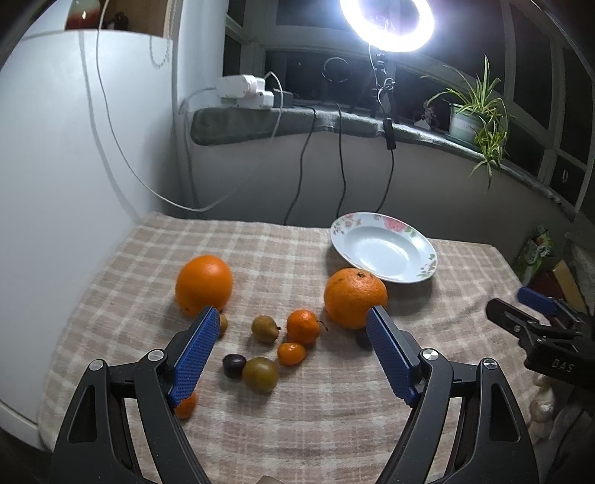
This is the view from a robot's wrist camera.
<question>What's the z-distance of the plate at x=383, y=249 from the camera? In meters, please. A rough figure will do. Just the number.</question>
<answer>0.36</answer>
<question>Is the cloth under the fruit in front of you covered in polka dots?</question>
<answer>No, the cloth has a checked pattern.</answer>
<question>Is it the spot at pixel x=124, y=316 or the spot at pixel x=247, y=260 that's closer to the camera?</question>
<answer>spot at pixel x=124, y=316</answer>
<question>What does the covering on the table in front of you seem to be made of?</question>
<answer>Woven fabric</answer>
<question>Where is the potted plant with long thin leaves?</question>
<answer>On the windowsill</answer>
